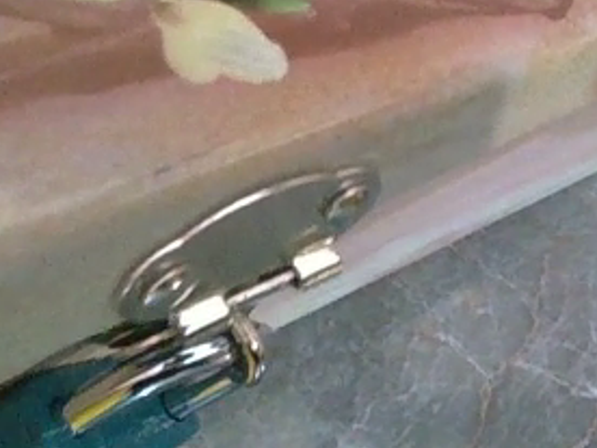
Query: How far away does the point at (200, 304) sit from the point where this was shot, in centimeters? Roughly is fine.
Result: 8 cm.
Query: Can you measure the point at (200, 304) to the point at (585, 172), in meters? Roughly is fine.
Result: Approximately 0.10 m.
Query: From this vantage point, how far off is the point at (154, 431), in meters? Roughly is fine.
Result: Estimated at 0.09 m.
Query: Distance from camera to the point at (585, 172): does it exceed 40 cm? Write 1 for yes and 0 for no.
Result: 0
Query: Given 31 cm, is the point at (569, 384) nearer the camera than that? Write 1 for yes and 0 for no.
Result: 1
